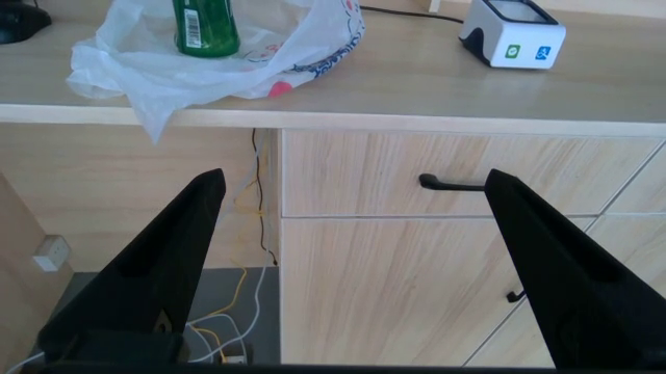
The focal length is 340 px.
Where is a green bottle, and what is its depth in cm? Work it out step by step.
Location: (206, 34)
Edges: (178, 28), (236, 28)
Apparent span = 236 − 178 = 58 px
Physical span ≈ 5.7 cm
Distance = focal length × physical span ÷ apparent span = 340 × 5.7 ÷ 58 = 33.4 cm
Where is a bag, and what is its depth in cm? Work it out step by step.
Location: (299, 34)
Edges: (73, 71), (327, 71)
Apparent span = 327 − 73 = 254 px
Physical span ≈ 22.7 cm
Distance = focal length × physical span ÷ apparent span = 340 × 22.7 ÷ 254 = 30.4 cm
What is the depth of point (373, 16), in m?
0.574
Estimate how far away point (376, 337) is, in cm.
67.0
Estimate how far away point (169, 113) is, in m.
0.271
